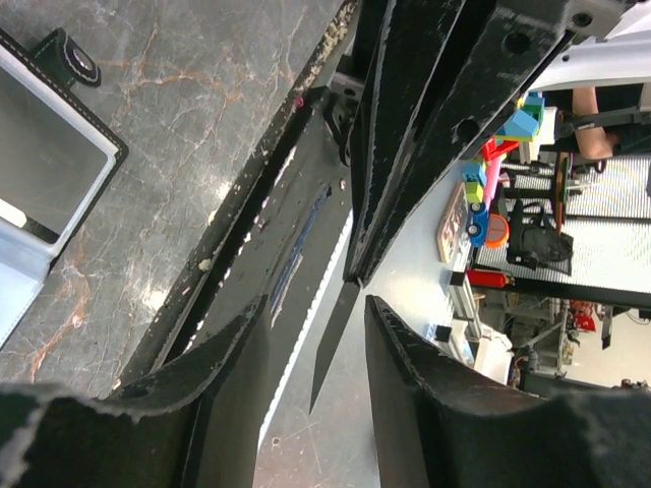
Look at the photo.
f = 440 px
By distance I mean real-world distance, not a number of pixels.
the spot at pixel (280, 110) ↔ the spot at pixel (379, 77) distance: 22.1 cm
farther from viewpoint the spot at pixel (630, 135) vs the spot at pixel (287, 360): The spot at pixel (630, 135)
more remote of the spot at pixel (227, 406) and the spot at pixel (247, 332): The spot at pixel (247, 332)
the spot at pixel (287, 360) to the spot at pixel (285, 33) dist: 27.6 cm
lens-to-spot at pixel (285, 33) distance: 35.4 cm
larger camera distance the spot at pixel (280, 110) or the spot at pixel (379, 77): The spot at pixel (280, 110)
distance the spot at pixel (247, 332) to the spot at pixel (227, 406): 2.7 cm
